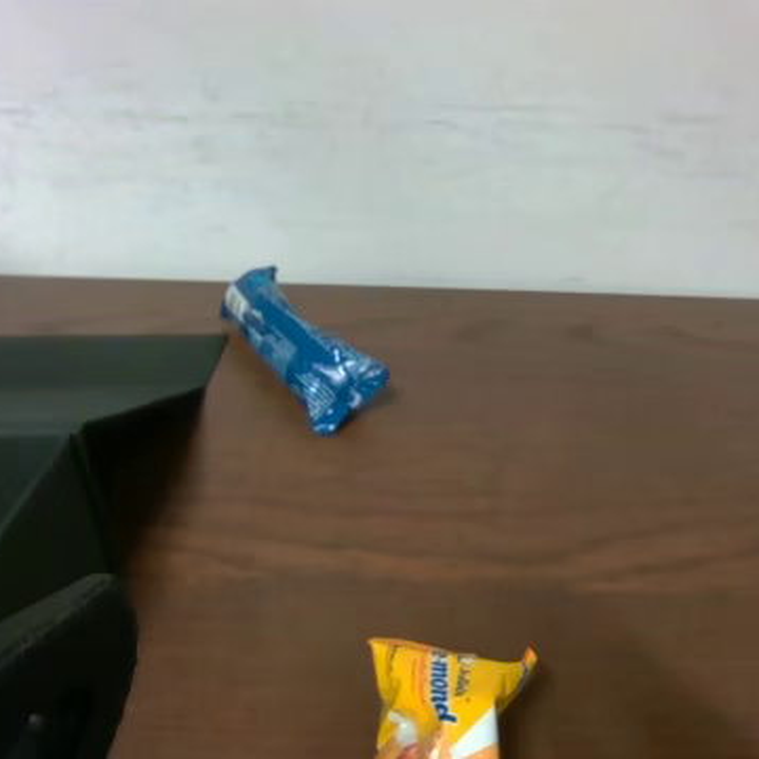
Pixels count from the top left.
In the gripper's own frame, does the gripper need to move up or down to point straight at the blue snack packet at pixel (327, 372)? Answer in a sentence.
Shift down.
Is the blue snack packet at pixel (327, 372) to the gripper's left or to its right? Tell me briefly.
Left for the blue snack packet at pixel (327, 372).
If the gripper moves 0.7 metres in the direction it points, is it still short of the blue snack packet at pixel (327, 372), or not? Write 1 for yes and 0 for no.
0
